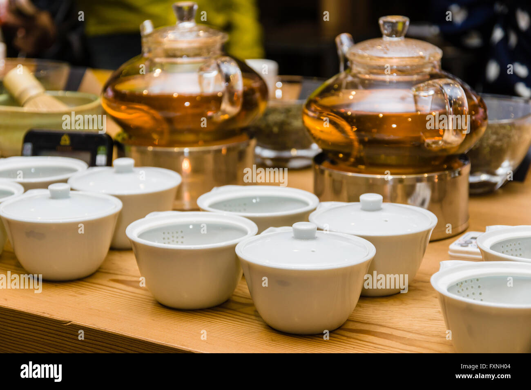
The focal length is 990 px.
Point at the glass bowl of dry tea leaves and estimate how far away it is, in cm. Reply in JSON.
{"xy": [286, 125], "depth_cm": 107.6}
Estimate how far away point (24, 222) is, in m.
0.760
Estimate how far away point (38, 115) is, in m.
1.025
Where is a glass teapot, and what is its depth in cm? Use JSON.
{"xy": [393, 106], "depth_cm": 83.8}
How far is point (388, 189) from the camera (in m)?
0.839
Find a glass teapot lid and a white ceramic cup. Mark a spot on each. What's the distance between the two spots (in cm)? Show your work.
Glass teapot lid: pixel (393, 47), depth: about 86.7 cm
White ceramic cup: pixel (304, 279), depth: about 66.8 cm
Offset in the image plane: about 20.6 cm
Depth offset = 86.7 - 66.8 = 19.9 cm
Distance = sqrt(offset in the image plane^2 + depth offset^2) = sqrt(20.6^2 + 19.9^2) = 28.6 cm
